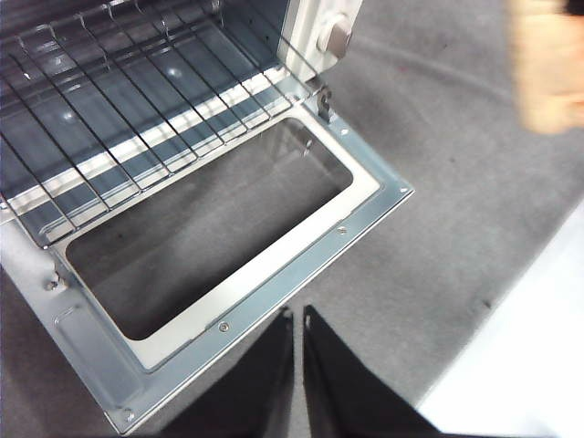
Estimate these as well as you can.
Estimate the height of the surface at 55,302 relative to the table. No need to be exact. The surface at 55,302 is 44 millimetres above the table.
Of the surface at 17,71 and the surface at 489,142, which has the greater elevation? Of the surface at 17,71 and the surface at 489,142, the surface at 17,71 is higher.
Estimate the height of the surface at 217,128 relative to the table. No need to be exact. The surface at 217,128 is 47 millimetres above the table.
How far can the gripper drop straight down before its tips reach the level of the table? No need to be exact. The fingertips are 212 millimetres off the table.
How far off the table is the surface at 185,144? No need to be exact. Measured up from the table, the surface at 185,144 is at 47 millimetres.
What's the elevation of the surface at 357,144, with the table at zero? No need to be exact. Measured up from the table, the surface at 357,144 is at 42 millimetres.
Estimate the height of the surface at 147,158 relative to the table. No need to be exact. The surface at 147,158 is 45 millimetres above the table.
